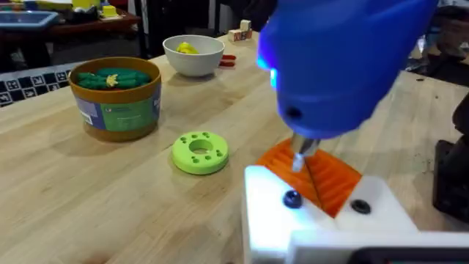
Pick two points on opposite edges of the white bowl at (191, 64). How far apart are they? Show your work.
Physical span ≈ 12.8 cm
Edge pixels: (166, 55), (221, 55)
Span in the image = 221 - 166 = 55 px
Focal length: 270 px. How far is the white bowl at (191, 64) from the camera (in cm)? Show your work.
Distance = focal length · physical span / span in the image = 270 · 12.8 / 55 = 62.8 cm
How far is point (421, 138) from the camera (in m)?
0.527
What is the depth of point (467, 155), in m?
0.381
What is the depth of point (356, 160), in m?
0.454
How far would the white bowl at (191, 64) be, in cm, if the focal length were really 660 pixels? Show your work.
Distance = focal length · physical span / span in the image = 660 · 12.8 / 55 = 153.6 cm
